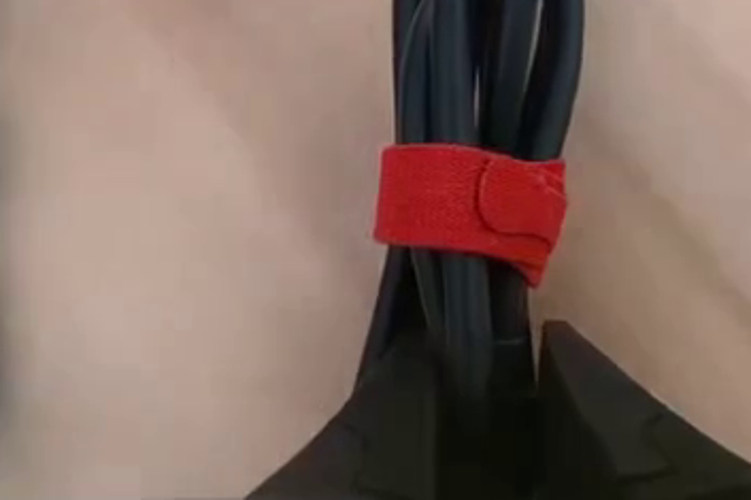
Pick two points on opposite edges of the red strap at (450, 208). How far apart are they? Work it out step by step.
Real size ≈ 2.4 cm
Opposite edges: (379, 197), (560, 225)
Size in pixels = √((560 - 379)² + (225 - 197)²) = 183 px
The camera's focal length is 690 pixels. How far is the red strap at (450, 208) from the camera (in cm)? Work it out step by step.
Distance from the camera = focal length × real size / size in pixels = 690 × 2.4 / 183 = 9.0 cm
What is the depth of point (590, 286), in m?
0.118
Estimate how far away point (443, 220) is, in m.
0.087
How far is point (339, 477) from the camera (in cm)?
6.1
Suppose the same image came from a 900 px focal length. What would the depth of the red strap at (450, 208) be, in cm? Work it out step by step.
Distance from the camera = focal length × real size / size in pixels = 900 × 2.4 / 183 = 11.8 cm
